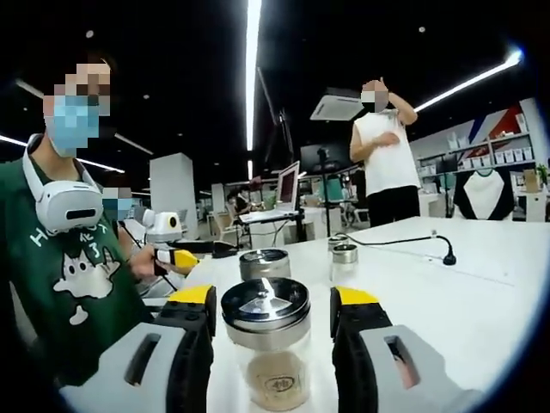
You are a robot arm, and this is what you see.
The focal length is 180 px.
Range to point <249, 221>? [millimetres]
811
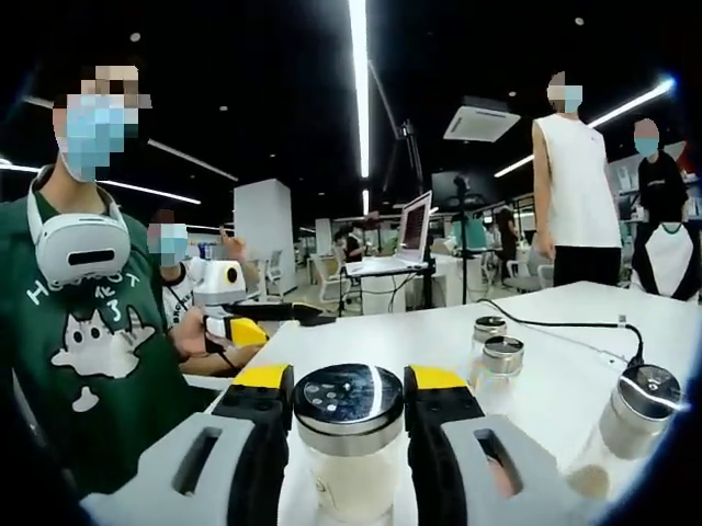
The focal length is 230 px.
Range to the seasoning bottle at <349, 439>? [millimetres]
74
